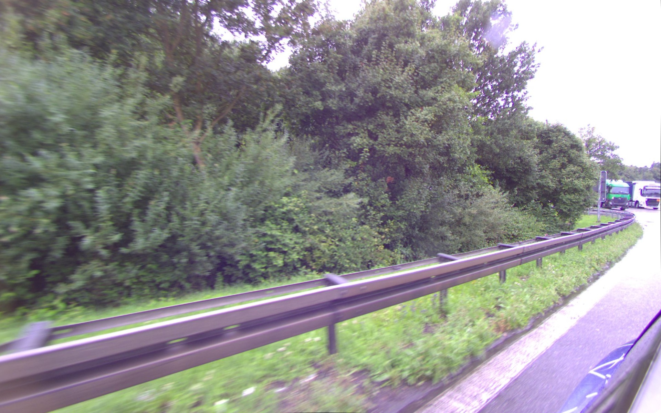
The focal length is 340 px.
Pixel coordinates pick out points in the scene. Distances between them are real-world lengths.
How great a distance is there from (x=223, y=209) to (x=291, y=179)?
264 centimetres

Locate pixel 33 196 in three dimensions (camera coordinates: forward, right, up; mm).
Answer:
(4413, -3772, 83)

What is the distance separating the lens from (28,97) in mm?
4362

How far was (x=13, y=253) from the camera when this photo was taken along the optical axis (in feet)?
15.8

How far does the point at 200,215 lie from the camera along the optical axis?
6.17 m

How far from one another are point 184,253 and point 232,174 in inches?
67.5

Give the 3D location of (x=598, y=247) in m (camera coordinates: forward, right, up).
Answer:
(10.00, 7.95, -1.26)

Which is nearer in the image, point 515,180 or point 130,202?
point 130,202

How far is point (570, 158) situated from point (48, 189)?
2632 cm

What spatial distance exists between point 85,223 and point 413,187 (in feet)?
28.3

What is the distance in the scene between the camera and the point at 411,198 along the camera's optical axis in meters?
10.9

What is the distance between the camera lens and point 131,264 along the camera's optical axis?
20.5ft

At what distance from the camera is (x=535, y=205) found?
20.7 m

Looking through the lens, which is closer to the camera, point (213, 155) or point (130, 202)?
point (130, 202)

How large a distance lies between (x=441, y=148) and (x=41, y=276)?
1170cm

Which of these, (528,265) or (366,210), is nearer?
(528,265)

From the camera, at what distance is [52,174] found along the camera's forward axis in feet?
14.9

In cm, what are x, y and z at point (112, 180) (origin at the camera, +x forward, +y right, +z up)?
(601, -376, 38)

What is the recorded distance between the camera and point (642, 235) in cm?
1502

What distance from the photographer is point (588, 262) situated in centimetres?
743

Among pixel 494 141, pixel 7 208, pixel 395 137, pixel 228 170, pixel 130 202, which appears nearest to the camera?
pixel 7 208

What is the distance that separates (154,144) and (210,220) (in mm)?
1614

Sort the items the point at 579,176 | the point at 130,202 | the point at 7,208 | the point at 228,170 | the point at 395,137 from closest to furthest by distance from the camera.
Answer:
the point at 7,208
the point at 130,202
the point at 228,170
the point at 395,137
the point at 579,176
